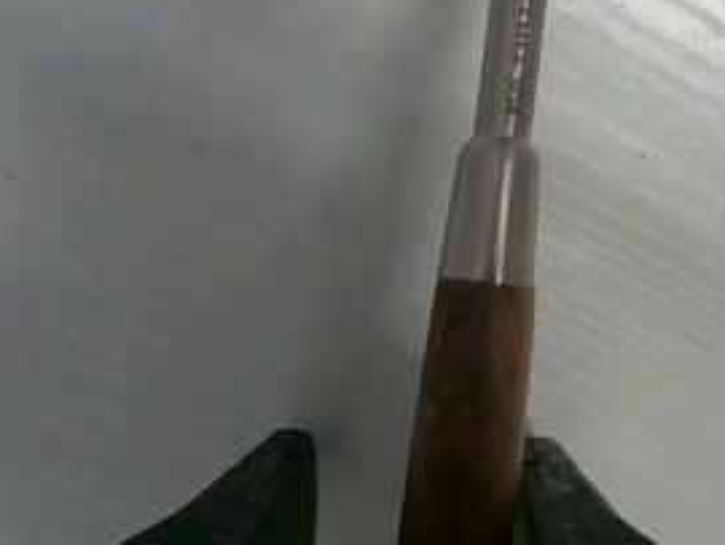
(1) At what distance from the camera does pixel (x=189, y=106) appear? Report lengths in metres. Tell me briefly.
Solution: The camera sees pixel (x=189, y=106) at a depth of 0.138 meters.
(2) Find the distance between pixel (x=398, y=41) and the camera. Report lengths in metres. Tell me briefly.
Solution: The image puts pixel (x=398, y=41) at a depth of 0.134 meters.
(3) Tell me the distance from the camera to pixel (x=197, y=38). Report lengths in metres. Tell me briefly.
Solution: The distance from the camera to pixel (x=197, y=38) is 0.135 meters.
(4) Where along the depth axis is pixel (x=396, y=481), counting from the camera? Report lengths in metres. Answer in a sentence.
Solution: The estimated depth of pixel (x=396, y=481) from the camera is 0.154 meters.
(5) How far from the camera would you say pixel (x=484, y=342) is? Report lengths in metres. Tell me briefly.
Solution: Pixel (x=484, y=342) is at a depth of 0.119 meters.
(6) Pixel (x=570, y=149) — depth? Report lengths in metres. Tell me briefly.
Solution: Pixel (x=570, y=149) has a depth from the camera of 0.138 meters.
